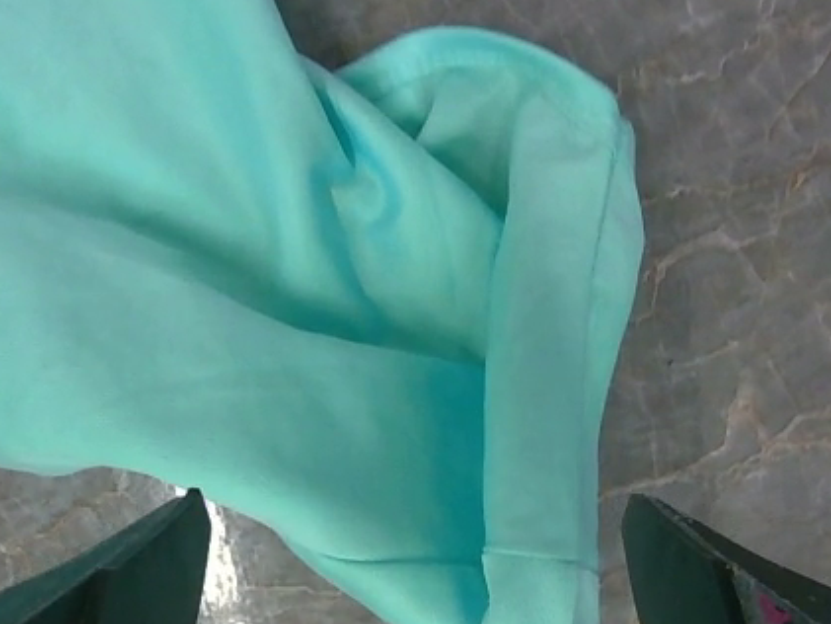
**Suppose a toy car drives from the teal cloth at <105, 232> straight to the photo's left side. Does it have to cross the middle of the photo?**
No

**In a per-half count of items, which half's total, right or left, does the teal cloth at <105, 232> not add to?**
Right

